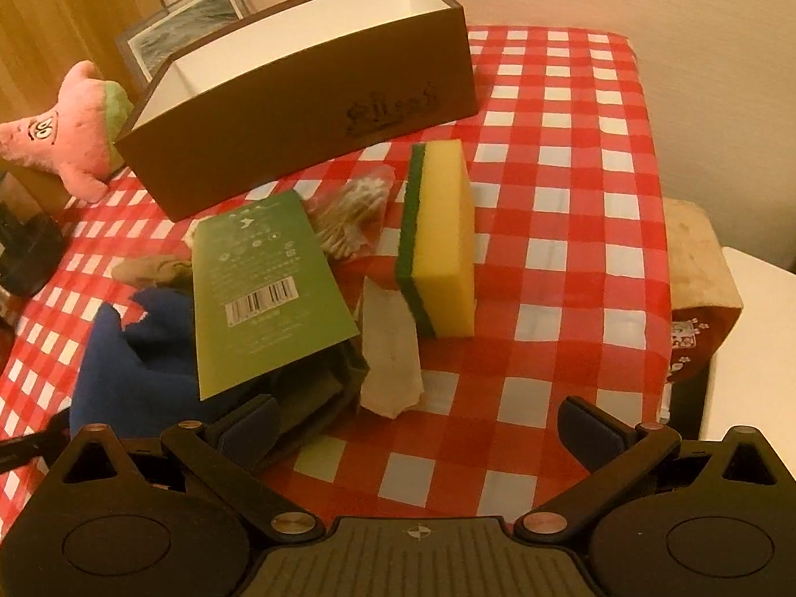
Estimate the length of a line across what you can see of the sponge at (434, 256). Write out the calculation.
Actual size ~ 12.5 cm
Edges: (433, 141), (435, 336)
Apparent size = sqrt((435 - 433)**2 + (336 - 141)**2) = 195 px
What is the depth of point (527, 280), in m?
0.28
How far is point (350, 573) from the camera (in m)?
0.05
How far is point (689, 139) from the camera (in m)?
0.56
